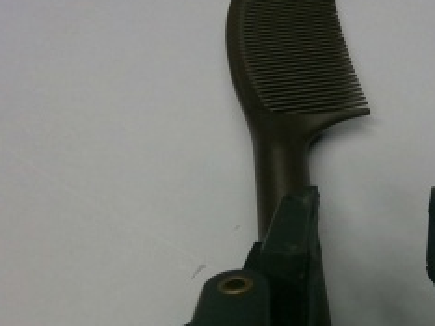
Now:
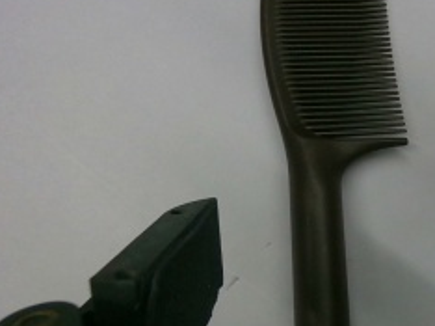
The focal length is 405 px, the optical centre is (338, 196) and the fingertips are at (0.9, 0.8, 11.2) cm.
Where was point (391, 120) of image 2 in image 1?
[351, 95]
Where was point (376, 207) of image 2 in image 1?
[345, 176]
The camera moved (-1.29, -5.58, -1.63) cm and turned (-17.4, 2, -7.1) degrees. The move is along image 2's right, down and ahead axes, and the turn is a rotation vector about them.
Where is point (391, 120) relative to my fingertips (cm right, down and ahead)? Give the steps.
Same point in image 1: (351, 95)
Lens distortion: small
Corrected for the turn = (351, 95) rotated by (17.4, -2, 7.1) degrees = (360, -49)
Shift in y = -49 - 120 = -169 px
Pixels from centre = -49 - 196 = -245 px
Depth = (focal length * move down - pixels from centre * move ahead) / shift = (405 * (-5.58) - (-245) * (-1.63)) / (-169) = (-2259.9 - 399.35) / (-169) = -2659.25 / (-169) = 15.7 cm
Right of the camera = (x - centre x) * depth / focal length = (391 - 338) * 15.7 / 405 = 2.1 cm
Down from the camera = (y - centre y) * depth / focal length = (120 - 196) * 15.7 / 405 = -2.9 cm
Offset = (right, down, depth) - fingertips = (2.1, -2.9, 15.7) - (0.9, 0.8, 11.2) = (1.2, -3.7, 4.5) cm
Between the fingers? no
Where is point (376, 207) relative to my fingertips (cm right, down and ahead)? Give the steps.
Same point in image 1: (345, 176)
Lens distortion: small
Corrected for the turn = (345, 176) rotated by (17.4, -2, 7.1) degrees = (341, 47)
Shift in y = 47 - 207 = -160 px
Pixels from centre = 47 - 196 = -149 px
Depth = (focal length * move down - pixels from centre * move ahead) / shift = (405 * (-5.58) - (-149) * (-1.63)) / (-160) = (-2259.9 - 242.87) / (-160) = -2502.77 / (-160) = 15.6 cm
Right of the camera = (x - centre x) * depth / focal length = (376 - 338) * 15.6 / 405 = 1.5 cm
Down from the camera = (y - centre y) * depth / focal length = (207 - 196) * 15.6 / 405 = 0.4 cm
Offset = (right, down, depth) - fingertips = (1.5, 0.4, 15.6) - (0.9, 0.8, 11.2) = (0.6, -0.4, 4.4) cm
Between the fingers? no
